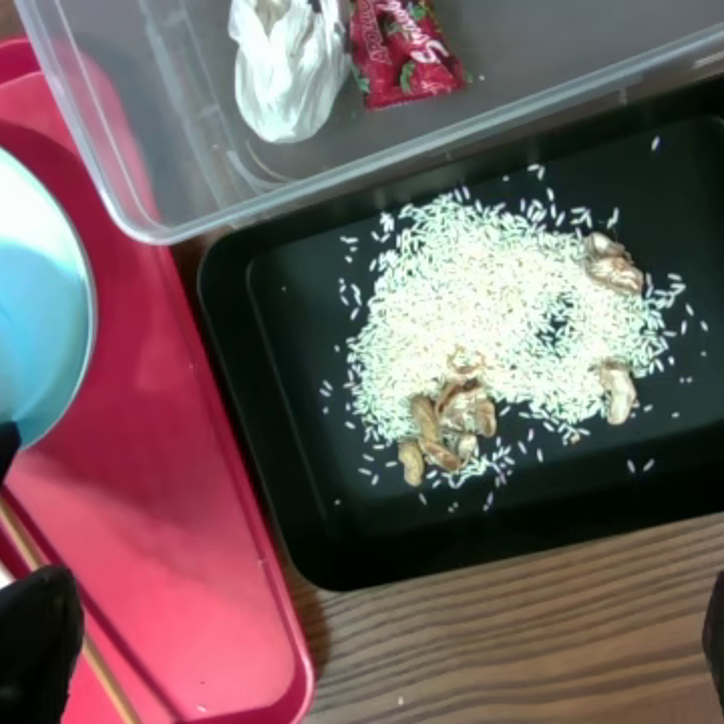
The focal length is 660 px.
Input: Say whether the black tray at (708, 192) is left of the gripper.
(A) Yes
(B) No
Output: B
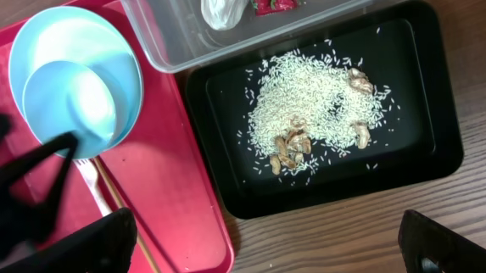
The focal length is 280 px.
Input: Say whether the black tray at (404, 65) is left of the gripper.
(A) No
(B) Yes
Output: A
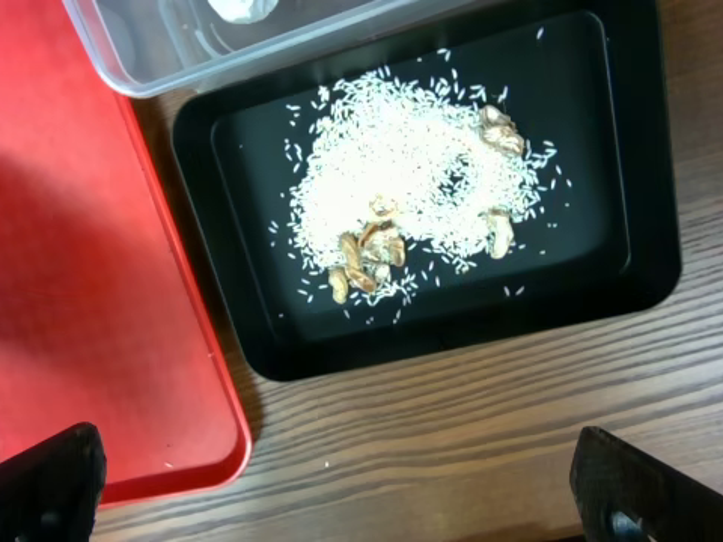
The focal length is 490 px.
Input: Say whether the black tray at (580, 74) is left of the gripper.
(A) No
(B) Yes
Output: A
